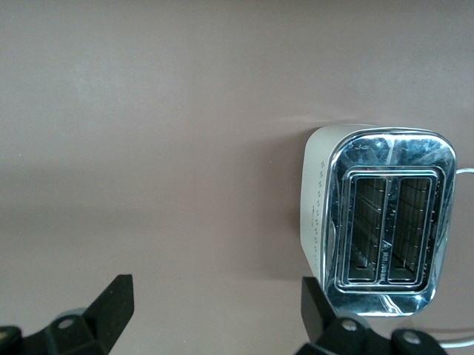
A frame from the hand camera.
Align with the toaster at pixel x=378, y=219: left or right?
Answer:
right
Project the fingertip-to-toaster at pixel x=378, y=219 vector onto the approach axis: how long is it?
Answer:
7.6 in
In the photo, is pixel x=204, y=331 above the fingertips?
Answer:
no
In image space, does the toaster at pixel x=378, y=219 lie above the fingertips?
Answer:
yes
